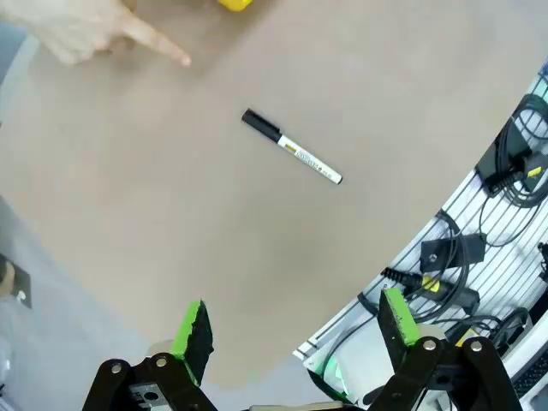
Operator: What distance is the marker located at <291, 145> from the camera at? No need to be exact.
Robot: approximately 35 centimetres
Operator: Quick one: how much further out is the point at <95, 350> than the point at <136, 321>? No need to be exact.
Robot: approximately 109 centimetres
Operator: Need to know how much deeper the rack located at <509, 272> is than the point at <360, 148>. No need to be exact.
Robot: approximately 21 centimetres
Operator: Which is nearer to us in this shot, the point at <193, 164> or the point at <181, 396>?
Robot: the point at <181, 396>
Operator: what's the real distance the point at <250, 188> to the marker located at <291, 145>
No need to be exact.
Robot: approximately 7 centimetres
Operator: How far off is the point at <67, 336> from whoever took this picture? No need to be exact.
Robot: approximately 150 centimetres
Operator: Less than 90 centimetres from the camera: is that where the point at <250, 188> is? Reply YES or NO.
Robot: YES
